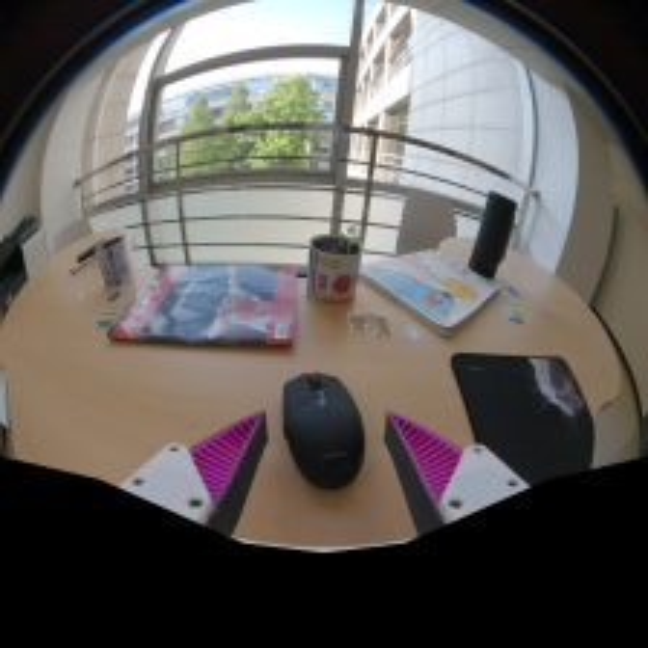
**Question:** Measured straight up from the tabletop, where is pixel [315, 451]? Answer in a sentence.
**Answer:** It's 32 mm up.

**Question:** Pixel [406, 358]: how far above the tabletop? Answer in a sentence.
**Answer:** Its height is 0 mm.

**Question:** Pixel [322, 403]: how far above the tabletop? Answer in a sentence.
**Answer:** It's 35 mm up.

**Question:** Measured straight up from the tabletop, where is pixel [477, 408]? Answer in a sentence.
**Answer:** Its height is 0 mm.

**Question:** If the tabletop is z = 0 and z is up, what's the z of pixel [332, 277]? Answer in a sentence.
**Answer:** It's 52 mm up.

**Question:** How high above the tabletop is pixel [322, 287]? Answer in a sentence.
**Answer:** Its height is 34 mm.

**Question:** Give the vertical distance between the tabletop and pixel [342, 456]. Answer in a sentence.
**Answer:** It's 32 mm up.

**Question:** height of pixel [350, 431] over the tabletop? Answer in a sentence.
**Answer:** Its height is 36 mm.

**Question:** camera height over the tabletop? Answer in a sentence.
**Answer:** The camera is at 207 mm.

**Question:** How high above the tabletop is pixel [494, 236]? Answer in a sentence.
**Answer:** Its height is 106 mm.

